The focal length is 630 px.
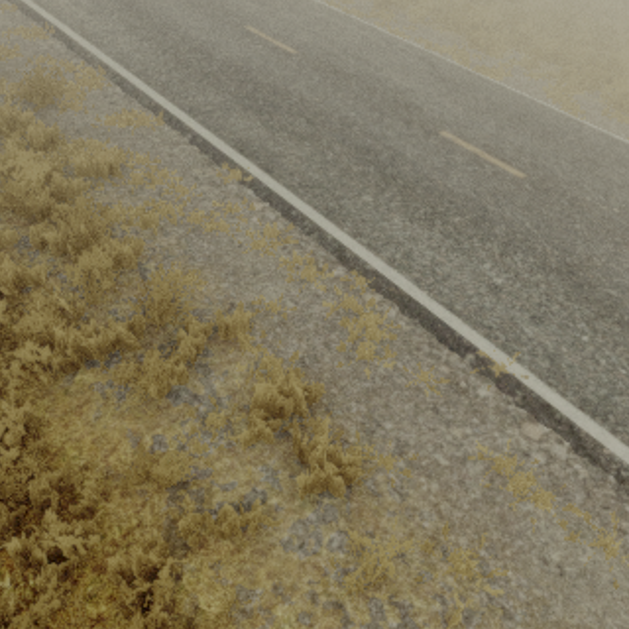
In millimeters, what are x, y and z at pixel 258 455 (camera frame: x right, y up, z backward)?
(-492, -1229, -5579)

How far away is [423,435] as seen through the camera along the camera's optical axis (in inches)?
236

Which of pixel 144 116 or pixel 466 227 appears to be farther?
pixel 144 116

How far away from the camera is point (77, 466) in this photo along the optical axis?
5388mm

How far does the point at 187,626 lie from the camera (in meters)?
4.56

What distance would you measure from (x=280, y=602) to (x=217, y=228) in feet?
15.8

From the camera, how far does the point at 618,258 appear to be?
27.6 ft

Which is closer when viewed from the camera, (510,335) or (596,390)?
(596,390)

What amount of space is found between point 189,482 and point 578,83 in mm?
13919

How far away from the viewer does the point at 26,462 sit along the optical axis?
5039 mm

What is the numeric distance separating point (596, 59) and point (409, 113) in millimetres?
7831

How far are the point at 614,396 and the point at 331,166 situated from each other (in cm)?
512

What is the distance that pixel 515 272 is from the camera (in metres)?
7.91

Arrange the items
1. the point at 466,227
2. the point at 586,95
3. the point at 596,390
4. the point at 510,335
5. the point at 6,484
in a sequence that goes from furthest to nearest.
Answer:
the point at 586,95 > the point at 466,227 > the point at 510,335 > the point at 596,390 > the point at 6,484

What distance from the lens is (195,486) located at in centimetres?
529

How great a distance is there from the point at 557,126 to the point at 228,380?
9018 millimetres

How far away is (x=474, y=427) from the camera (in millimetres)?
6162

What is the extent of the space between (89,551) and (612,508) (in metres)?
4.41

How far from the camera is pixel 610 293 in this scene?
25.5 ft

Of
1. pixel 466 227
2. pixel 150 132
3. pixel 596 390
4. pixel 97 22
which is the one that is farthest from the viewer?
pixel 97 22

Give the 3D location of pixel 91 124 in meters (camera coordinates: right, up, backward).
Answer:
(-3.51, 3.00, -9.80)

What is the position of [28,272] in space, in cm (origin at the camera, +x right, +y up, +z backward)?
(-309, 47, -676)

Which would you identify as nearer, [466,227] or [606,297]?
[606,297]
